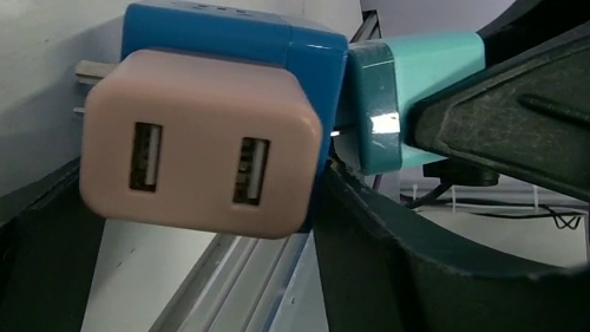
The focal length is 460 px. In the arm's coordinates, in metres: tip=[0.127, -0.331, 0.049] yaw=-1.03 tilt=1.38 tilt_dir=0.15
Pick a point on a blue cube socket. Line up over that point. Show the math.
Blue cube socket: pixel (296, 45)
Going straight down, the gripper lands at: (112, 165)
Error right in the image ≈ -0.020 m (measured parallel to the ground, though from here the point appears right of the landing spot)
Error up in the image ≈ 0.026 m
Image right, in the arm's axes = (cos(yaw), sin(yaw)) = (cos(-1.03), sin(-1.03)) = (0.515, -0.857)
Image up, in the arm's axes = (-sin(yaw), cos(yaw)) = (0.857, 0.515)
Move = error right × image right + error up × image up = -0.020 × (0.515, -0.857) + 0.026 × (0.857, 0.515) = (0.012, 0.031) m
Goal = tip + move = (0.127, -0.331) + (0.012, 0.031) = (0.139, -0.300) m
Length of the move = √(0.012² + 0.031²) = 0.033 m
Already lined up (within 0.02 m)? 0.033 ≥ 0.02, so no
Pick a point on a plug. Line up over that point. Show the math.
Plug: pixel (208, 128)
Going straight down, the gripper lands at: (112, 165)
Error right in the image ≈ -0.051 m (measured parallel to the ground, though from here the point appears right of the landing spot)
Error up in the image ≈ -0.002 m
Image right, in the arm's axes = (cos(yaw), sin(yaw)) = (cos(-1.03), sin(-1.03)) = (0.515, -0.857)
Image up, in the arm's axes = (-sin(yaw), cos(yaw)) = (0.857, 0.515)
Move = error right × image right + error up × image up = -0.051 × (0.515, -0.857) + (-0.002) × (0.857, 0.515) = (-0.028, 0.043) m
Goal = tip + move = (0.127, -0.331) + (-0.028, 0.043) = (0.099, -0.288) m
Length of the move = √((-0.028)² + 0.043²) = 0.051 m
Already lined up (within 0.02 m)? 0.051 ≥ 0.02, so no
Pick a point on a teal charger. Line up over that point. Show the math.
Teal charger: pixel (391, 72)
Going straight down, the gripper lands at: (112, 165)
Error right in the image ≈ 0.009 m
Error up in the image ≈ 0.024 m
Image right, in the arm's axes = (cos(yaw), sin(yaw)) = (cos(-1.03), sin(-1.03)) = (0.515, -0.857)
Image up, in the arm's axes = (-sin(yaw), cos(yaw)) = (0.857, 0.515)
Move = error right × image right + error up × image up = 0.009 × (0.515, -0.857) + 0.024 × (0.857, 0.515) = (0.025, 0.005) m
Goal = tip + move = (0.127, -0.331) + (0.025, 0.005) = (0.152, -0.326) m
Length of the move = √(0.025² + 0.005²) = 0.025 m
Already lined up (within 0.02 m)? 0.025 ≥ 0.02, so no
